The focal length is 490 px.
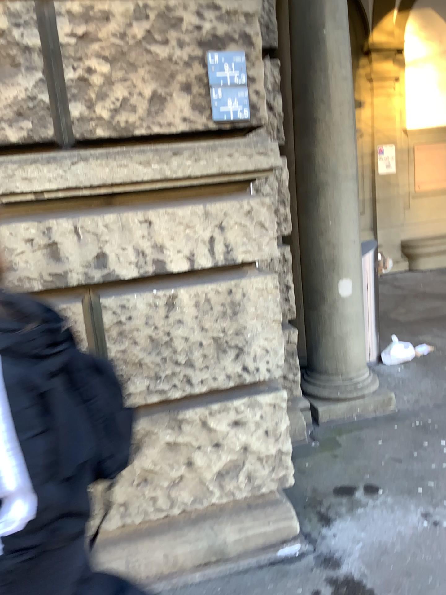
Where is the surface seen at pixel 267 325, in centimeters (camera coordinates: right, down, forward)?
(19, 14, 203)

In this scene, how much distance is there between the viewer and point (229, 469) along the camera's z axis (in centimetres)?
210

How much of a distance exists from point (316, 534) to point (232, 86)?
6.42 ft

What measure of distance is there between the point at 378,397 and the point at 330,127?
1.86m

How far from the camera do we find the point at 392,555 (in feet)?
6.81

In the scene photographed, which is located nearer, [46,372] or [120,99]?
[46,372]

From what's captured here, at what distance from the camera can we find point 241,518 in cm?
216

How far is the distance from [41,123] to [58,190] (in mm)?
230

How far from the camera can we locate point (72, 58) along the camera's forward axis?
5.47ft

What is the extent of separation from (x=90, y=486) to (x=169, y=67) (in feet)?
4.65

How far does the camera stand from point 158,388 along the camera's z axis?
6.38ft

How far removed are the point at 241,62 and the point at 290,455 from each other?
2159mm

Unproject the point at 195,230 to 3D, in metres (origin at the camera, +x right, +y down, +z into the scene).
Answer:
(-0.10, -0.23, 1.87)

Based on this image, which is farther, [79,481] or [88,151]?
[88,151]

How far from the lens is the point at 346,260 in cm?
323

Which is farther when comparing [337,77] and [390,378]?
[390,378]

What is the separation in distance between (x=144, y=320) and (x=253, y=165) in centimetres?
72

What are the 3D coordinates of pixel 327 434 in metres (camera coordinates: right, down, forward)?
(0.67, 0.91, 3.13)

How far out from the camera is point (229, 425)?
205 centimetres

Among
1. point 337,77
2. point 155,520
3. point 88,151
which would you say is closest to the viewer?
point 88,151

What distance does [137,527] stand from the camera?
203 centimetres

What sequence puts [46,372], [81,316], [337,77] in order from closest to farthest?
[46,372]
[81,316]
[337,77]

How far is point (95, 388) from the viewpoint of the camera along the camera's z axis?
1.20m
